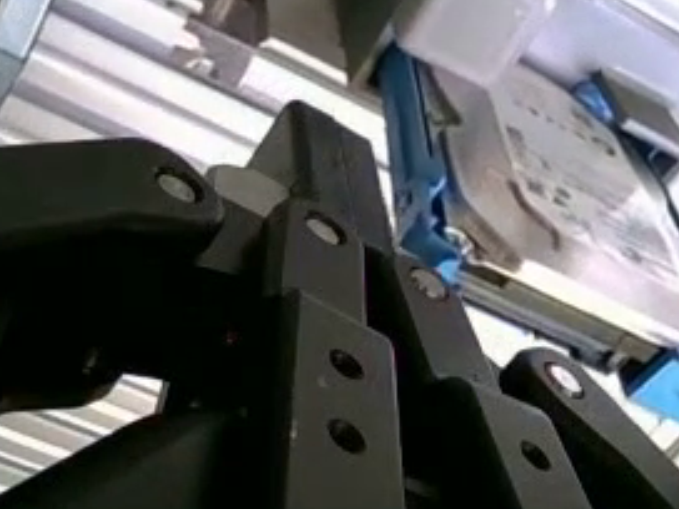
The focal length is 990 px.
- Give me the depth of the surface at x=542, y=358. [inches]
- around 4.8 inches
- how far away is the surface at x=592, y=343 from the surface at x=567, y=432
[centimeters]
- around 15.7 centimeters
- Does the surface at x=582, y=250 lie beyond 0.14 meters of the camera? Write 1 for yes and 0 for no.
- 1
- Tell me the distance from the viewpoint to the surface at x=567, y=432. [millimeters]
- around 112 millimeters
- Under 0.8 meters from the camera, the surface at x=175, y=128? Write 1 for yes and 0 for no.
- 1
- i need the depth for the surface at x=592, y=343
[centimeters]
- around 26.4 centimeters
